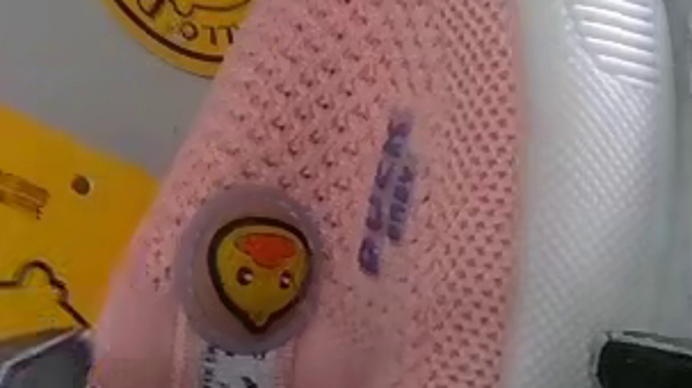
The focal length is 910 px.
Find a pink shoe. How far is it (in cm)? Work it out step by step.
Position in the image: (396, 236)
Opposite edges: (160, 193), (650, 283)
Apparent size = √((650 - 160)² + (283 - 193)²) = 498 px
Real size ≈ 6.9 cm
Distance from the camera = focal length · real size / apparent size = 910 · 6.9 / 498 = 12.6 cm
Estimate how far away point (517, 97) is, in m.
0.10
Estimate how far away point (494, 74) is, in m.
0.11
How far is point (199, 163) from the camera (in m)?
0.13
